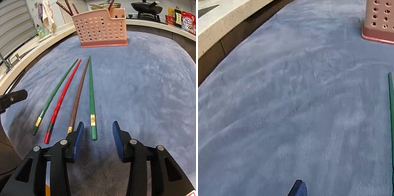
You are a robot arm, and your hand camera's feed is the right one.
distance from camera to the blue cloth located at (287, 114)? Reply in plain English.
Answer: It's 0.225 m away.
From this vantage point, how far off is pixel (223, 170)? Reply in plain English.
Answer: About 0.188 m from the camera.
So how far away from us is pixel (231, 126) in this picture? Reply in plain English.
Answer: The depth is 0.228 m.
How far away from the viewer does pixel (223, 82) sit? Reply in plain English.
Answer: Looks like 0.295 m.
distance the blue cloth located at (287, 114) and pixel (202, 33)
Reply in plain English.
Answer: About 0.253 m apart.
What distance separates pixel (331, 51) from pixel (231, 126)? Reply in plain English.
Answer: It's about 0.187 m.
